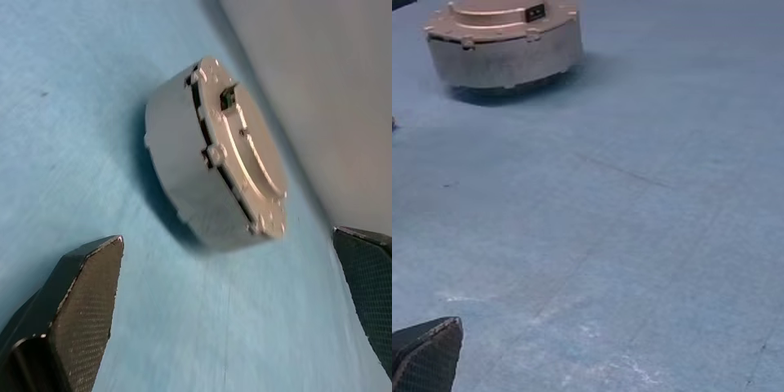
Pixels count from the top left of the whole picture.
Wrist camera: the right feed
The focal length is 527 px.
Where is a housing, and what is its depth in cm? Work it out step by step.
Location: (503, 44)
Opposite edges: (430, 50), (580, 35)
Apparent span = √((580 - 430)² + (50 - 35)²) = 151 px
True span ≈ 9.1 cm
Depth = focal length · true span / apparent span = 527 · 9.1 / 151 = 31.8 cm
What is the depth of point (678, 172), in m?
0.250
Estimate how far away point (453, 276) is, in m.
0.209
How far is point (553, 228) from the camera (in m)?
0.230
